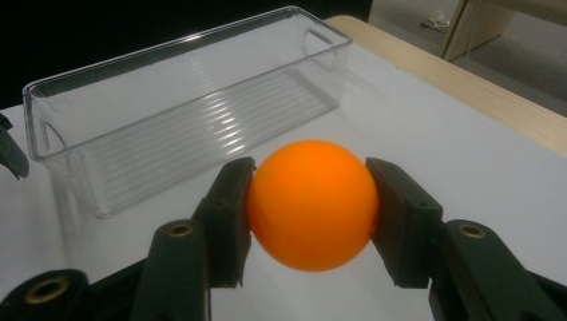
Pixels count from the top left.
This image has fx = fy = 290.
Estimate the camera's range to the orange ball @ column 310, row 203. Roughly is fine. Tell me briefly. Answer: Estimated at 72 mm.
What is the distance between the camera and point column 28, row 60? Roughly is fine. Answer in a sentence. Answer: Point column 28, row 60 sits about 873 mm away.
Checking: how far is point column 118, row 149 from my camera right now? Roughly is fine. Tell me briefly. Answer: Maybe 197 mm.
